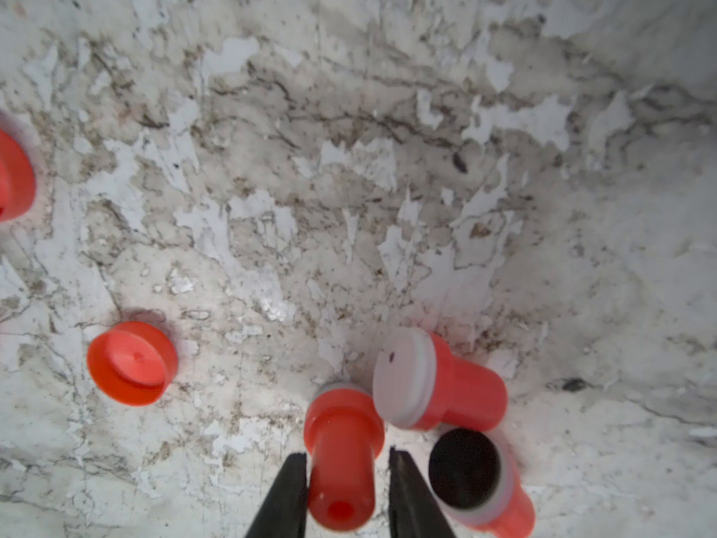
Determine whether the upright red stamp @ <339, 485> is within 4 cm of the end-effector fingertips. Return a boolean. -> True
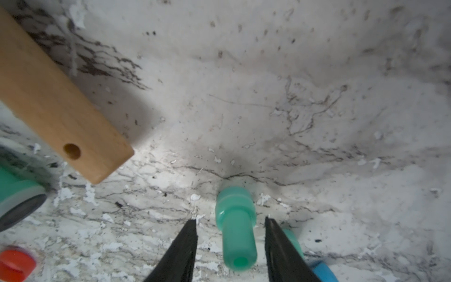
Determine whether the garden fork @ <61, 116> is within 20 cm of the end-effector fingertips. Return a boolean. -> True
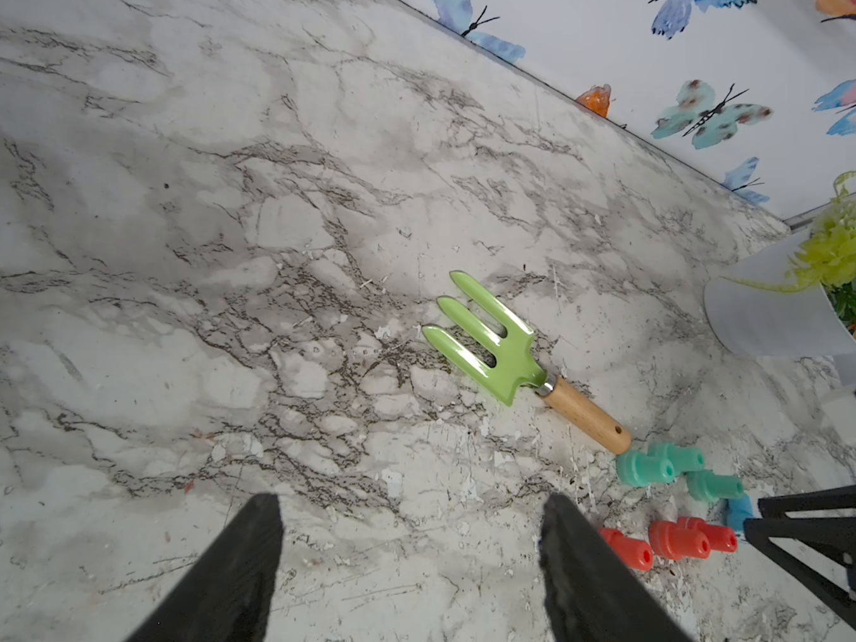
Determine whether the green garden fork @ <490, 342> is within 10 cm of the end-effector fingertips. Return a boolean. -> False
